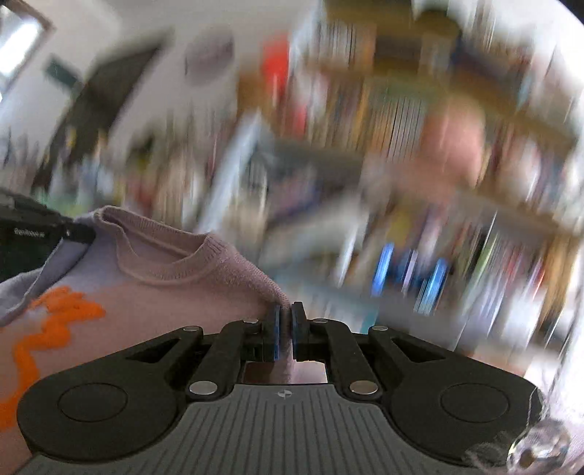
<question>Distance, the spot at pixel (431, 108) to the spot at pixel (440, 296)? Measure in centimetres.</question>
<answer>48.0 cm</answer>
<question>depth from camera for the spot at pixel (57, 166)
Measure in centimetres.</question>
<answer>152.9 cm</answer>
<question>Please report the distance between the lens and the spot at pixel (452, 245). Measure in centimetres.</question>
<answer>52.9 cm</answer>
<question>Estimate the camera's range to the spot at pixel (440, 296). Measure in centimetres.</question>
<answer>46.3 cm</answer>
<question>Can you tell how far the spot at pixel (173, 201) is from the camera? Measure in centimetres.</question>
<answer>65.9 cm</answer>
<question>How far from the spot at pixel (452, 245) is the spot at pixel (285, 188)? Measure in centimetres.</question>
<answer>41.5 cm</answer>
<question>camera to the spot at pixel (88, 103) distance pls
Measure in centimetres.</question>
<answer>155.7 cm</answer>
